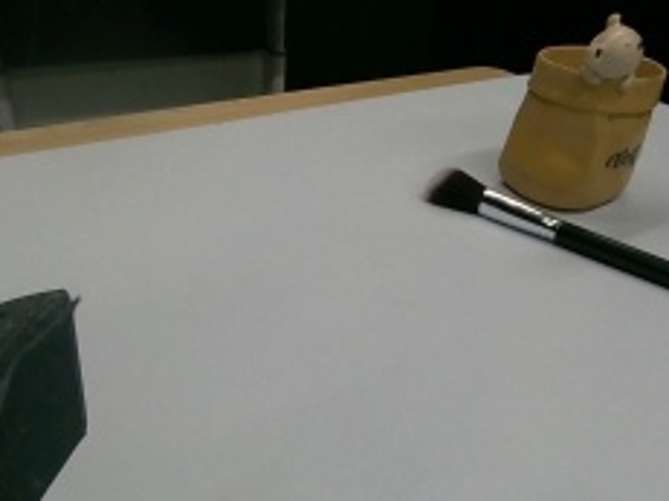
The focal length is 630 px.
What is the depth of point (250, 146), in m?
0.427
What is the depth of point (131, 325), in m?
0.259
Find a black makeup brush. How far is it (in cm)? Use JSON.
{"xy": [459, 192], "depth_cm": 35.8}
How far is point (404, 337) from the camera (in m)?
0.265
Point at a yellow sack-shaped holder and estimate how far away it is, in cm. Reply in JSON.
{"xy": [577, 131], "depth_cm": 34.5}
